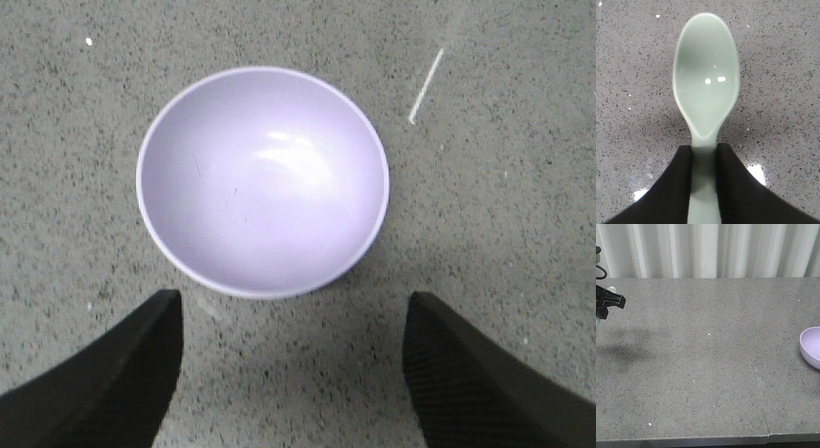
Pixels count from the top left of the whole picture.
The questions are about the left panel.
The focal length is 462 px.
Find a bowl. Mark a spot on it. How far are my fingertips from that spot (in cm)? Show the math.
Where the fingertips would meet: at (298, 325), depth ~ 12.0 cm
Bowl: at (263, 176), depth ~ 29.5 cm
Forward = object depth - fingertip depth = 29.5 - 12.0 = 17.5 cm
Right of the fingertips ~ -2.2 cm
Down from the fingertips ~ -5.1 cm
Distance = sqrt(forward**2 + right**2 + down**2) = sqrt(17.5**2 + (-2.2)**2 + (-5.1)**2) = 18.4 cm
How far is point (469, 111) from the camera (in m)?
0.346
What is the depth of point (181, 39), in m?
0.347
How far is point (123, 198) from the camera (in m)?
0.295
